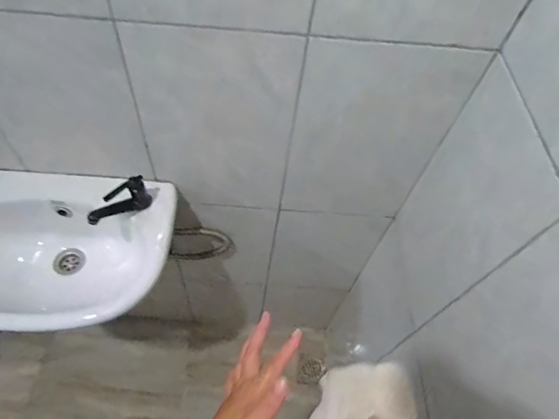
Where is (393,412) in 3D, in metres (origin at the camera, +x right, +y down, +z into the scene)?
(0.118, 0.212, 0.412)

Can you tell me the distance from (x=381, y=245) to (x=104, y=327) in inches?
37.48

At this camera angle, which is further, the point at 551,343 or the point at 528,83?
the point at 528,83

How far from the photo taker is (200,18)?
46.9 centimetres

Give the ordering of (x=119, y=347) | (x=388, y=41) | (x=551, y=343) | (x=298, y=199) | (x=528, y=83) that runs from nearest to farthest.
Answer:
1. (x=551, y=343)
2. (x=528, y=83)
3. (x=388, y=41)
4. (x=298, y=199)
5. (x=119, y=347)

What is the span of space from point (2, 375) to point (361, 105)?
1.343m

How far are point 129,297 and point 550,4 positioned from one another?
678mm

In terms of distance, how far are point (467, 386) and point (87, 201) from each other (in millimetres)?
698

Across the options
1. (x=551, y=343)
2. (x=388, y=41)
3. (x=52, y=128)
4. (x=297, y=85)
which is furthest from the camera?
(x=52, y=128)

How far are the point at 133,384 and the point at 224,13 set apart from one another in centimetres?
118.7

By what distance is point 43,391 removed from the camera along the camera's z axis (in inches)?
46.84

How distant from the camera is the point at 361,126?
0.635 m

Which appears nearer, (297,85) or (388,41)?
(388,41)

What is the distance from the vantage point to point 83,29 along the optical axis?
19.74 inches

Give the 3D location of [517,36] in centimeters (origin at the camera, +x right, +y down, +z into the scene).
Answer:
(28.2, -20.5, 48.1)

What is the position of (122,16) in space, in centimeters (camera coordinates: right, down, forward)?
(-19.1, -23.4, 46.9)

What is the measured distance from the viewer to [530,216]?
1.413ft

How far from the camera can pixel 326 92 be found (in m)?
0.572

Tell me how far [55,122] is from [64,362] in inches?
35.88

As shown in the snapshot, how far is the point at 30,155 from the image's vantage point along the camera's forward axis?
689 mm

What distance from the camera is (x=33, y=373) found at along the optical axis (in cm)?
120.4

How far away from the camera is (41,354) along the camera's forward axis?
122.3 cm

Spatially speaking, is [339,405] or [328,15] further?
[328,15]
